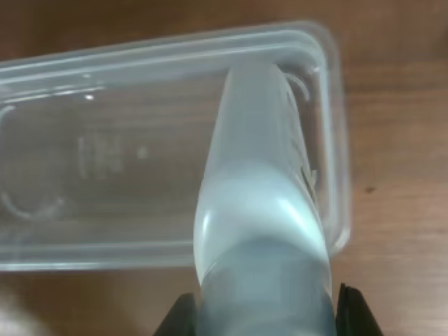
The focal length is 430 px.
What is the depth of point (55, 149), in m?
0.374
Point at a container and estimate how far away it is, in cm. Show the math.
Position in the image: (38, 154)
Edges: (97, 48), (115, 267)
Size in pixels = √((115 − 97)² + (267 − 48)²) = 220 px
Real size ≈ 19.1 cm
Depth = focal length × real size ÷ size in pixels = 430 × 19.1 ÷ 220 = 37.3 cm
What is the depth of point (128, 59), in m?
0.352
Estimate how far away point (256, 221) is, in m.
0.088
